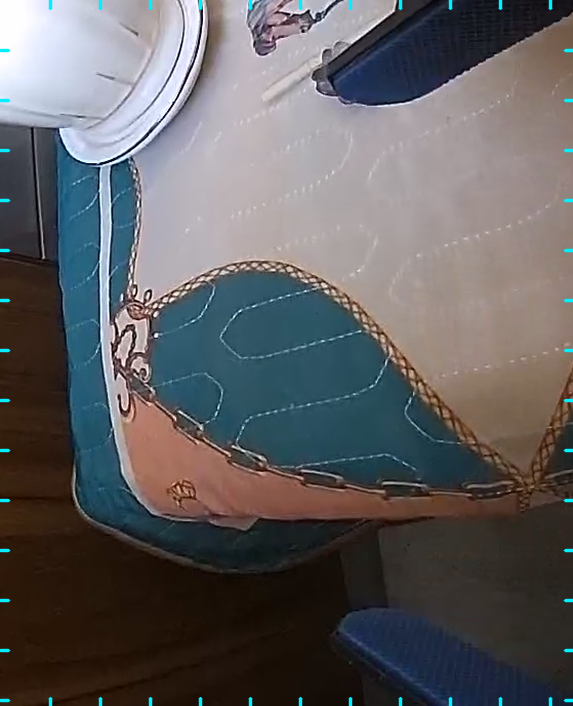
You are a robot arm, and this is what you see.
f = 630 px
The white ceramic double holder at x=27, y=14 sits 18 centimetres from the camera.
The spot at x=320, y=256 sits 21 centimetres from the camera.
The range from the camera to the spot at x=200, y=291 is 24 centimetres.
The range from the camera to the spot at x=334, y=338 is 20 centimetres.
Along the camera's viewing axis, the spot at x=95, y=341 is 27 centimetres out.
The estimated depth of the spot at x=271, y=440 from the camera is 21 centimetres.
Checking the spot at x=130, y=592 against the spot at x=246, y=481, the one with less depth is the spot at x=246, y=481.
